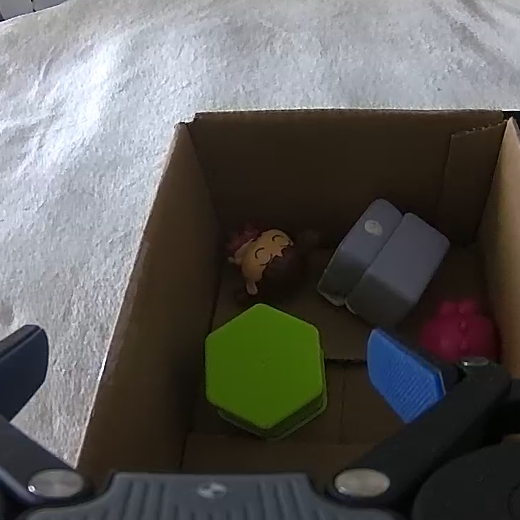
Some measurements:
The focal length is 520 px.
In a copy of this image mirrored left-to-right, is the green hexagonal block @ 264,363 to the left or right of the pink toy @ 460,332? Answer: right
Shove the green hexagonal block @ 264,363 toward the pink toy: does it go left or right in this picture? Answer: right
